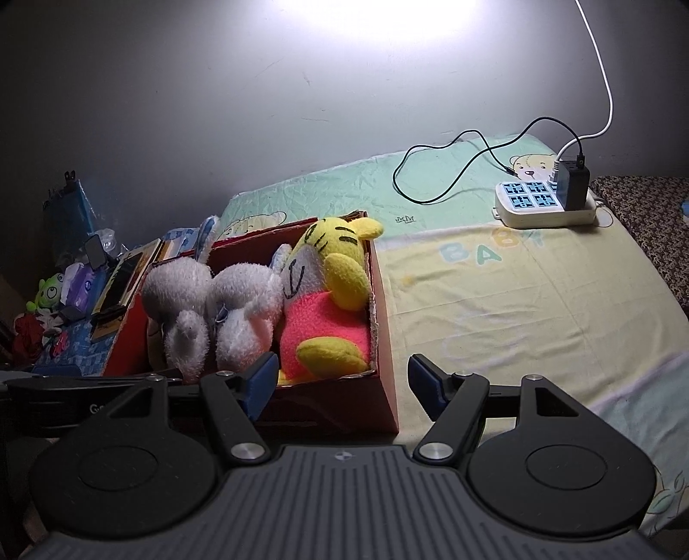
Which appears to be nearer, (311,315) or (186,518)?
(186,518)

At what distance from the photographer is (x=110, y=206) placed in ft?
2.40

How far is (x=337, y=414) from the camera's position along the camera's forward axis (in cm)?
24.2

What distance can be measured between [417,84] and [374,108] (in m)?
0.11

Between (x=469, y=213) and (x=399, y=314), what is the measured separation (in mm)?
222

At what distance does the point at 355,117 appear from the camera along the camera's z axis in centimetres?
62.9

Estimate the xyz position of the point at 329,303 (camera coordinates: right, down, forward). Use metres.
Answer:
(-0.012, 0.019, 0.254)

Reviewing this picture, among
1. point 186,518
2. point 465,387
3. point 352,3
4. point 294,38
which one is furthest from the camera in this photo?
point 294,38

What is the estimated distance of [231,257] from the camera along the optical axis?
36.2cm

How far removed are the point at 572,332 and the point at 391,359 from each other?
0.21m

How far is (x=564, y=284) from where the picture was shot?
1.125 ft

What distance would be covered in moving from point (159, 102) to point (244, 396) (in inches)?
29.55

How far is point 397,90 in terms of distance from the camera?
584 millimetres

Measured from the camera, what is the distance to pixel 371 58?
0.54 meters

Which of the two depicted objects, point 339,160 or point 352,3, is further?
point 339,160

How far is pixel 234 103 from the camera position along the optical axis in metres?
0.59

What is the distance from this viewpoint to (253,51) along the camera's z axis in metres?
0.51

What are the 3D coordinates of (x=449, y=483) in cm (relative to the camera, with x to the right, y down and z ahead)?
(1.9, 3.6, 4.6)

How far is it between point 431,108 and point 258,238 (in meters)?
0.51

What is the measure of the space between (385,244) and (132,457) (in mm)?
454

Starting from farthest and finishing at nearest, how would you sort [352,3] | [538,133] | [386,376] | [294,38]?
[538,133]
[294,38]
[352,3]
[386,376]

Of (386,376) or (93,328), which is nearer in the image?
(386,376)

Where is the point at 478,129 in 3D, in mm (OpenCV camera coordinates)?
(309, -346, 638)
